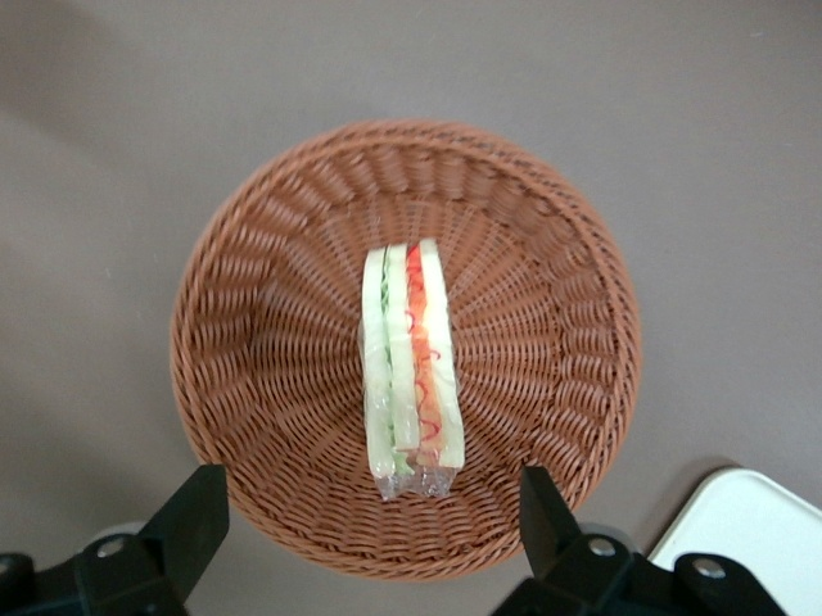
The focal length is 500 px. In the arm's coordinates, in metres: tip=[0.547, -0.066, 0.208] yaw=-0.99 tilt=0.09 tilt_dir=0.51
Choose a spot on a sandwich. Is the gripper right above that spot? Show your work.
Sandwich: pixel (407, 374)
Spot straight below the gripper: (388, 403)
Error right in the picture ≈ 0.010 m
Error up in the picture ≈ 0.014 m
Picture right, in the arm's axes = (cos(yaw), sin(yaw)) = (cos(-0.99), sin(-0.99)) = (0.549, -0.836)
Picture up, in the arm's axes = (-sin(yaw), cos(yaw)) = (0.836, 0.549)
Move = error right × picture right + error up × picture up = 0.010 × (0.549, -0.836) + 0.014 × (0.836, 0.549) = (0.017, -0.001) m
Target = tip + move = (0.547, -0.066) + (0.017, -0.001) = (0.564, -0.067) m
Length of the move = √(0.017² + (-0.001)²) = 0.017 m
Lined up (within 0.02 m)? 0.017 < 0.02, so yes
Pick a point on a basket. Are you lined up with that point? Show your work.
Basket: pixel (257, 257)
Spot straight below the gripper: (388, 403)
Error right in the picture ≈ -0.090 m
Error up in the picture ≈ 0.078 m
Picture right, in the arm's axes = (cos(yaw), sin(yaw)) = (cos(-0.99), sin(-0.99)) = (0.549, -0.836)
Picture up, in the arm's axes = (-sin(yaw), cos(yaw)) = (0.836, 0.549)
Move = error right × picture right + error up × picture up = -0.090 × (0.549, -0.836) + 0.078 × (0.836, 0.549) = (0.016, 0.118) m
Target = tip + move = (0.547, -0.066) + (0.016, 0.118) = (0.563, 0.052) m
Length of the move = √(0.016² + 0.118²) = 0.119 m
Lined up (within 0.02 m)? 0.119 ≥ 0.02, so no
